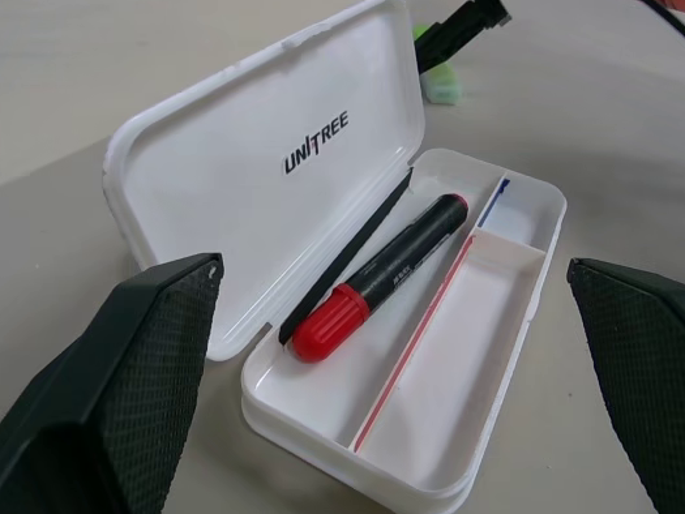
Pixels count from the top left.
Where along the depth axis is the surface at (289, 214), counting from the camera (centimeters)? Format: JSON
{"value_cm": 17.3}

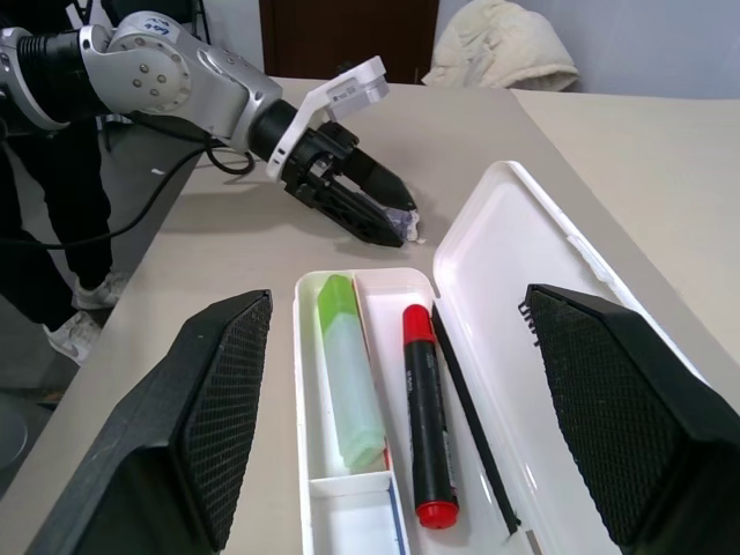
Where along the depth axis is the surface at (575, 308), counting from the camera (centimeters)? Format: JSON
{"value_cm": 8.4}

